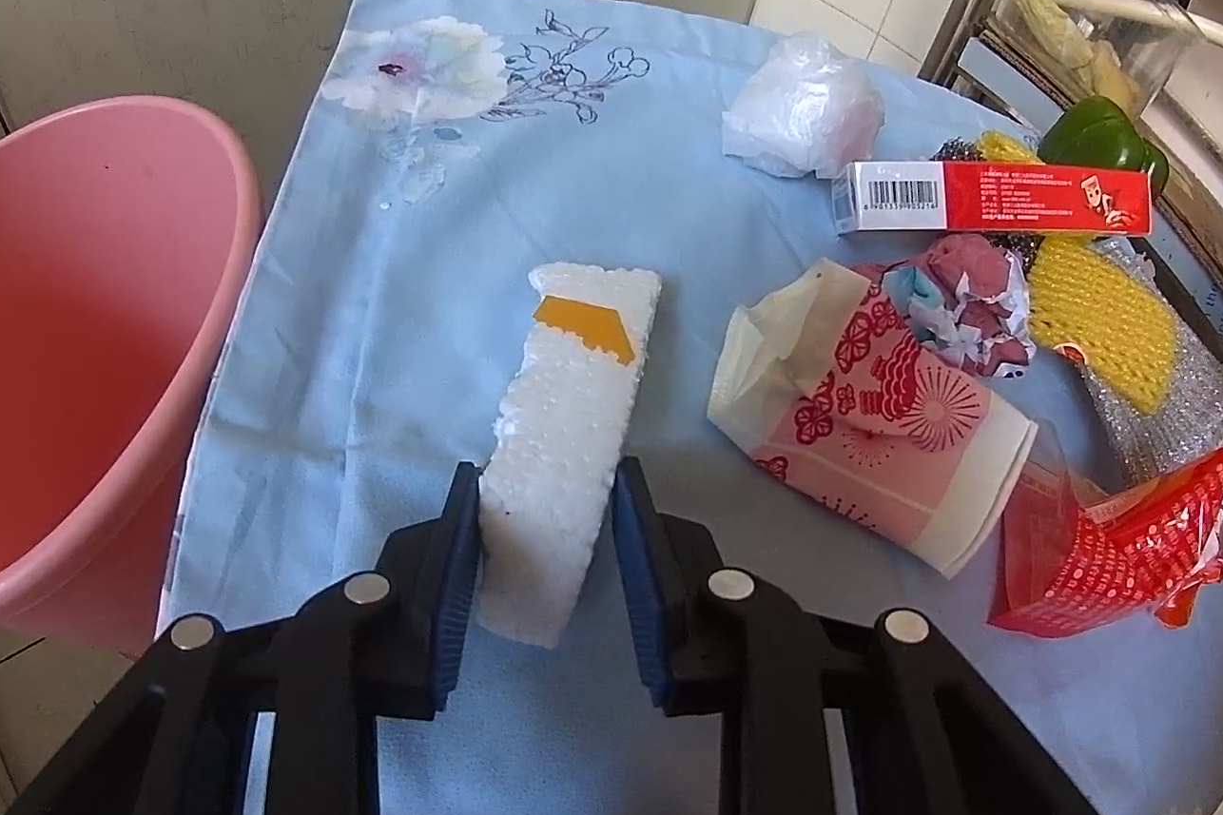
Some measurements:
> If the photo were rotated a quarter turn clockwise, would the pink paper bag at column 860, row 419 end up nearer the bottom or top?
bottom
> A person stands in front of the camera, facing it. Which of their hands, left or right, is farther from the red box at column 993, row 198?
right
